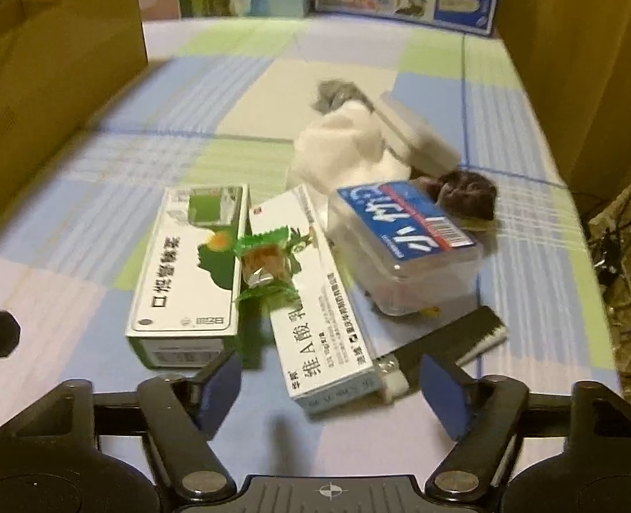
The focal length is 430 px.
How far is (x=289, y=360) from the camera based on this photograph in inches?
7.53

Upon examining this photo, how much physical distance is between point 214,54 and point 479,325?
0.457m

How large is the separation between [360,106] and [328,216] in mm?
96

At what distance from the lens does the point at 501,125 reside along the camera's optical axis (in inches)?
15.09

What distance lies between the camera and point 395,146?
292 mm

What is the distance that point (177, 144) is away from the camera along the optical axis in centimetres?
35.9

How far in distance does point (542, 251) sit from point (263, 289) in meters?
0.195

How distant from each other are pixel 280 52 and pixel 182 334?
16.27 inches

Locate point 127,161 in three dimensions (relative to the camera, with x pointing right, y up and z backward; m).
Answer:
(-0.164, 0.082, -0.343)

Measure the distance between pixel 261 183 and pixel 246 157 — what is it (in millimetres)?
38

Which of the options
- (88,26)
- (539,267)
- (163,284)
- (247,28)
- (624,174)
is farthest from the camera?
(624,174)

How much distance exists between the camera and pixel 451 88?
43.1 cm

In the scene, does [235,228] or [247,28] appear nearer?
[235,228]

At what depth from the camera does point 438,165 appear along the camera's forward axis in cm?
29.9

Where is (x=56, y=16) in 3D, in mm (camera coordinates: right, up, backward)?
(-242, 220, -299)

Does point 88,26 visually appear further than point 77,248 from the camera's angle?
Yes

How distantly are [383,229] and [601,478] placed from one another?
0.168m

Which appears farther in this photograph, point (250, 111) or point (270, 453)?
point (250, 111)

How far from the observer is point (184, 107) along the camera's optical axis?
0.403 m

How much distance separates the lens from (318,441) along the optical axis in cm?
18.9

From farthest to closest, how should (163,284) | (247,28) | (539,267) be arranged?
(247,28) > (539,267) > (163,284)

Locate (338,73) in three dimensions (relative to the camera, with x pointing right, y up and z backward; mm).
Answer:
(24, 202, -446)

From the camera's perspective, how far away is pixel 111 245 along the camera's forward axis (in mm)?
276
